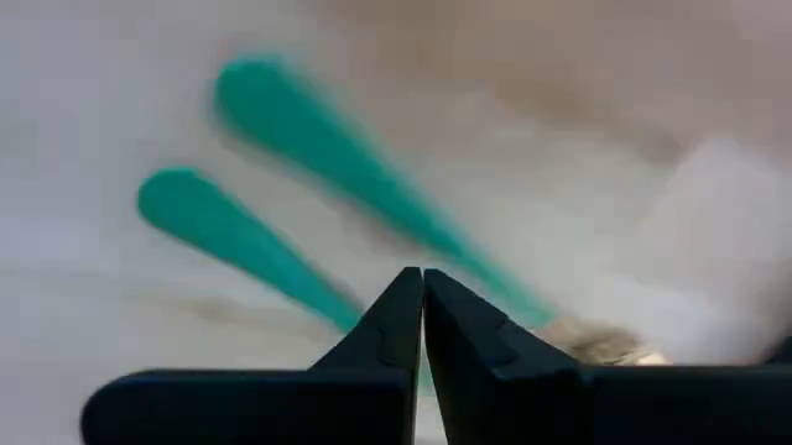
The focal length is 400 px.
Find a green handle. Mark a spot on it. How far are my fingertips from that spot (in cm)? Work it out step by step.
Where the fingertips would meet: at (433, 291), depth ≈ 10.9 cm
Green handle: at (186, 205), depth ≈ 10.7 cm
Forward = object depth - fingertip depth = 10.7 - 10.9 = -0.2 cm
Right of the fingertips ≈ -6.6 cm
Down from the fingertips ≈ -2.3 cm
Distance = √(forward² + right² + down²) = √((-0.2)² + (-6.6)² + (-2.3)²) = 7.0 cm
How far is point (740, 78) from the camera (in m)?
0.10
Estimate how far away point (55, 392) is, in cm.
13.6
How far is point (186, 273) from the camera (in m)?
0.12
